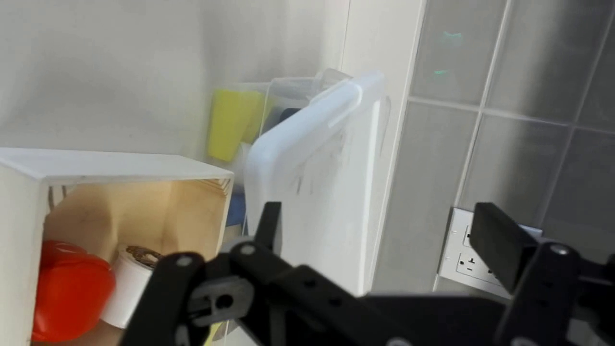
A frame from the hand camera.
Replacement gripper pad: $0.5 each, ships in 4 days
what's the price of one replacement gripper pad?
A replacement gripper pad costs $0.5.
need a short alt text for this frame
A black gripper in front of an open box holding a red item, with plastic containers beside a tiled wall.
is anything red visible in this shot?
Yes, a shiny red item
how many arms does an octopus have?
Eight
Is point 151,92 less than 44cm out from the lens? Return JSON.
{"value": true}
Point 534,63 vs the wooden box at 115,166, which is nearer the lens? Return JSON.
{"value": "wooden box at 115,166"}
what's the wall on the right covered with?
Grey tiles
